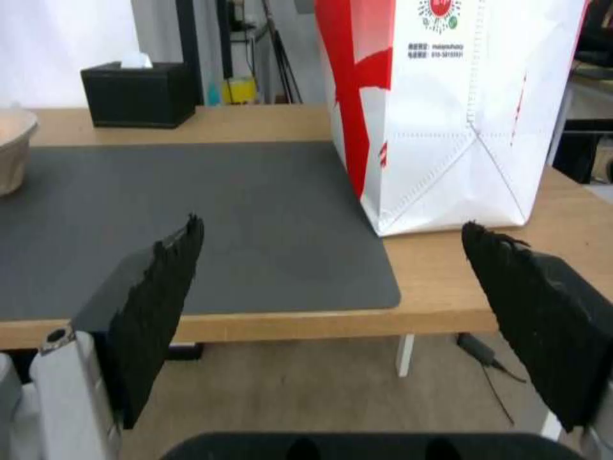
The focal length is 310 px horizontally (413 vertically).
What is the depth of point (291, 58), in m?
3.105
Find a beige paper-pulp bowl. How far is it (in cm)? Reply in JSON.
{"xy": [11, 149], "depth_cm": 42.5}
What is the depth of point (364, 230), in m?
0.406
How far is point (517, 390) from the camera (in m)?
1.214
